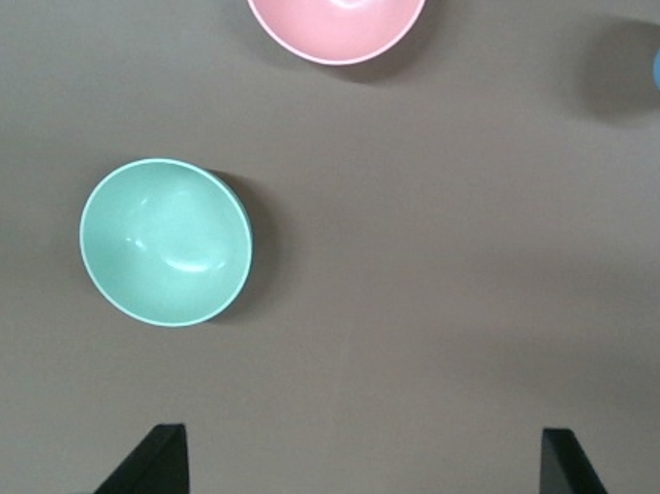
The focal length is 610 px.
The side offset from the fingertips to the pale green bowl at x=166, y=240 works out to 196 mm to the left.
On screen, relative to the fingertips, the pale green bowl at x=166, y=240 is higher.
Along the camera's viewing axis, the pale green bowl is 521 mm out.
